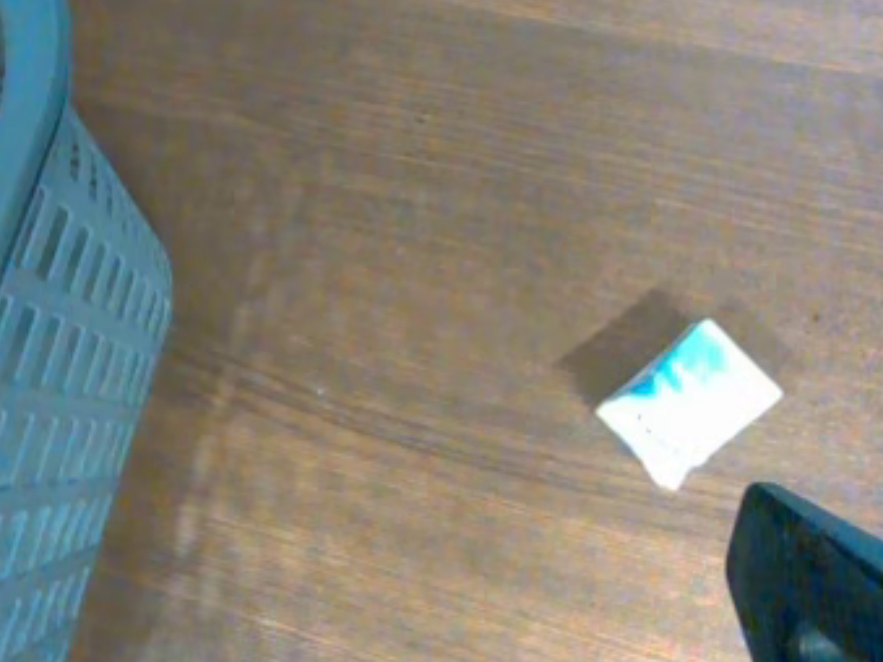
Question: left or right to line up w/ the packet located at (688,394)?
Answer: right

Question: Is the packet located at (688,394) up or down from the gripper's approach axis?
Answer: down

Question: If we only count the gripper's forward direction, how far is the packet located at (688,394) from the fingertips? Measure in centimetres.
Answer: 27.4 centimetres

